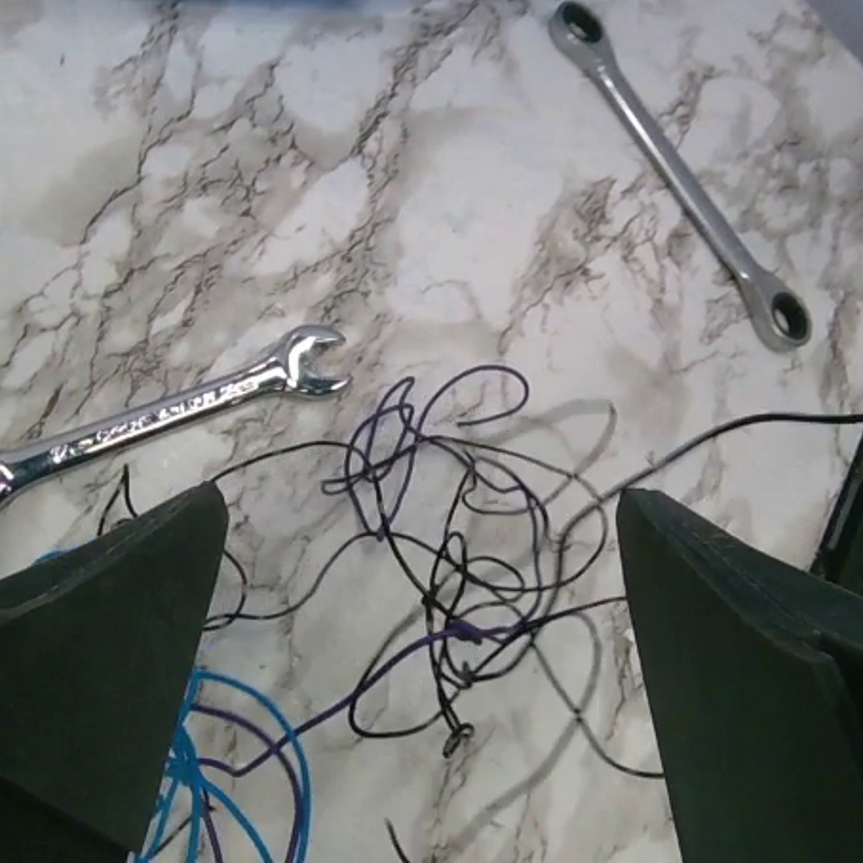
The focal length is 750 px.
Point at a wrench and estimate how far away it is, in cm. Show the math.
Location: (780, 316)
Opposite edges: (561, 6), (798, 344)
Apparent size = sqrt((798 - 561)^2 + (344 - 6)^2) = 413 px
Real size ≈ 23.0 cm
Depth = focal length * real size / apparent size = 750 * 23.0 / 413 = 41.8 cm
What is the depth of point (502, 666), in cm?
28.9
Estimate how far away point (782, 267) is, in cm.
44.2
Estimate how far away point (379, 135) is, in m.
0.339
